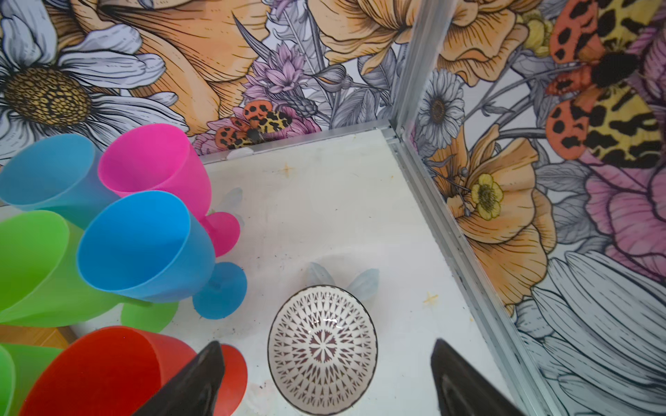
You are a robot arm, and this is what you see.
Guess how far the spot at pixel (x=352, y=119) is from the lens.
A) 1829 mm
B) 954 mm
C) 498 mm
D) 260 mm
C
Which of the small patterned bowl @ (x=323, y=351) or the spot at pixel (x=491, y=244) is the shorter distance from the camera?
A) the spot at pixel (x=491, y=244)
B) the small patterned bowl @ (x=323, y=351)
B
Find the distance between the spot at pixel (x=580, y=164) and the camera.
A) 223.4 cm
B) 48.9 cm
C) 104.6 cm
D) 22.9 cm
D
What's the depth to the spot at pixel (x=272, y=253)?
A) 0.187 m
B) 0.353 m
B
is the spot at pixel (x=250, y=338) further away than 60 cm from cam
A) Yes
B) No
B
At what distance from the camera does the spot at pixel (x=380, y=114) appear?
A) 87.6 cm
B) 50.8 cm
B
